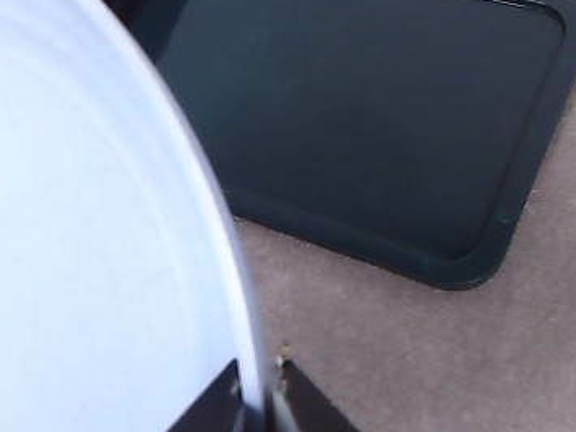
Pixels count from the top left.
The distance of the surface at (281, 322) from the surface at (86, 88) is about 230 millimetres.
The surface at (145, 419) sits 150 millimetres from the camera.
In the comparison between the surface at (200, 304) and the surface at (18, 315), the closer to the camera is the surface at (200, 304).
The z-distance from the camera to the surface at (91, 187) is 147 millimetres.
The nearer to the camera, of the surface at (372, 374) and the surface at (86, 88), is the surface at (86, 88).
The estimated distance from the surface at (18, 315) to the surface at (91, 187) is 38 millimetres.
The surface at (281, 322) is at a depth of 355 millimetres.
